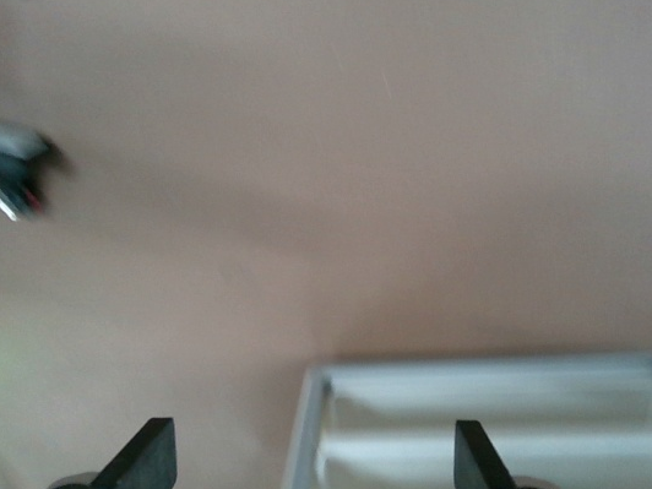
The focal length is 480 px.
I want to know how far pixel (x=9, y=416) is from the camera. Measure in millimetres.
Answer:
484 mm
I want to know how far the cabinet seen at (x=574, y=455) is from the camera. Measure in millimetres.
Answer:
290 mm
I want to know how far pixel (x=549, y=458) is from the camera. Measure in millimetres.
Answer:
294 mm
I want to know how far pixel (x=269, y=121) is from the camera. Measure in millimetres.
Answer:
331 mm
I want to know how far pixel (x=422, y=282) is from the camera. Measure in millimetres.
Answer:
359 mm
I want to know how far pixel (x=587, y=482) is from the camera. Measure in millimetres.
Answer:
298 mm
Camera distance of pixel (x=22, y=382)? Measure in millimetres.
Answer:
462 mm
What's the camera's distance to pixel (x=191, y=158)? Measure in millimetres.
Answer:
349 mm
